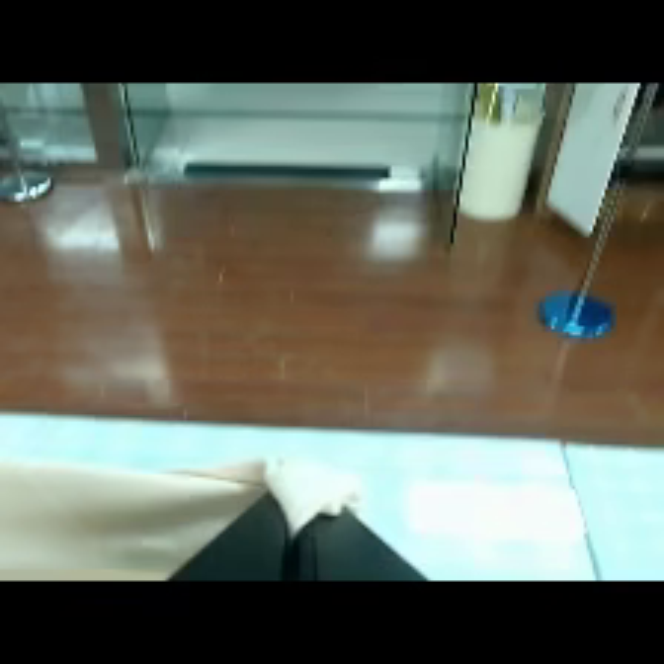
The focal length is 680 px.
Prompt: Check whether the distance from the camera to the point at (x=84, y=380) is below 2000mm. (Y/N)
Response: Y

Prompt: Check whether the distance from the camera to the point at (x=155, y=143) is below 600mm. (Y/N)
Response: N

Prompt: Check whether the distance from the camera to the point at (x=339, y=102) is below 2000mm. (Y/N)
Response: Y

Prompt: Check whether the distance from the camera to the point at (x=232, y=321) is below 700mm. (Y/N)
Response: N

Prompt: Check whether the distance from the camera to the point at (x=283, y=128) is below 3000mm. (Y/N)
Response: Y

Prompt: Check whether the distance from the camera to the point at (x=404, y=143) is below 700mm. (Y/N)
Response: N

